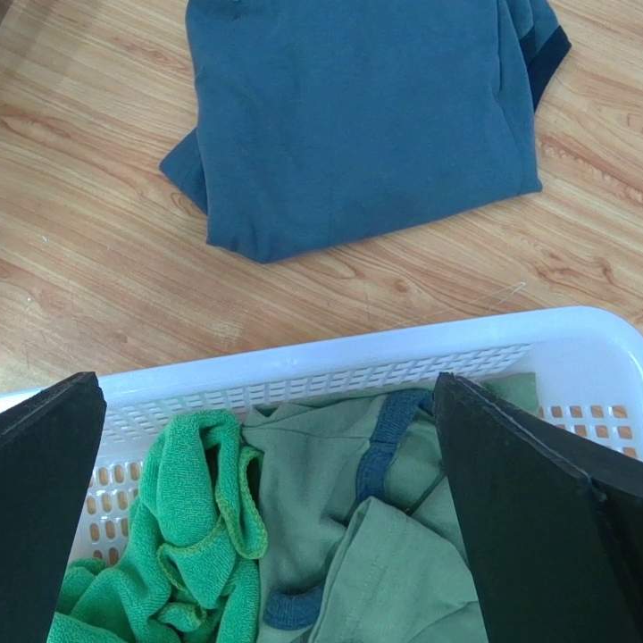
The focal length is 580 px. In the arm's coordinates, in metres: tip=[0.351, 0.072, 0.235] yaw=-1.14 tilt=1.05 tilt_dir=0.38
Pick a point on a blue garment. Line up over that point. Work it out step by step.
Blue garment: pixel (363, 137)
Spot straight below the gripper: (250, 400)
Gap right in the image ≈ 0.070 m
Gap up in the image ≈ 0.160 m
Image right, in the arm's axes = (cos(yaw), sin(yaw)) = (cos(-1.14), sin(-1.14)) = (0.418, -0.909)
Image up, in the arm's axes = (-sin(yaw), cos(yaw)) = (0.909, 0.418)
Move = gap right × image right + gap up × image up = 0.070 × (0.418, -0.909) + 0.160 × (0.909, 0.418) = (0.175, 0.003) m
Target = tip + move = (0.351, 0.072) + (0.175, 0.003) = (0.526, 0.075) m
Distance to move = √(0.175² + 0.003²) = 0.175 m
Lined up to begin with (within 0.02 m)? 0.175 ≥ 0.02, so no
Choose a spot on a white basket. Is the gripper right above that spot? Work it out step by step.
White basket: pixel (585, 351)
Spot straight below the gripper: (250, 400)
Gap right in the image ≈ 0.163 m
Gap up in the image ≈ 0.022 m
Image right, in the arm's axes = (cos(yaw), sin(yaw)) = (cos(-1.14), sin(-1.14)) = (0.418, -0.909)
Image up, in the arm's axes = (-sin(yaw), cos(yaw)) = (0.909, 0.418)
Move = gap right × image right + gap up × image up = 0.163 × (0.418, -0.909) + 0.022 × (0.909, 0.418) = (0.088, -0.139) m
Target = tip + move = (0.351, 0.072) + (0.088, -0.139) = (0.439, -0.067) m
Distance to move = √(0.088² + (-0.139)²) = 0.165 m
Lined up (within 0.02 m)? 0.165 ≥ 0.02, so no
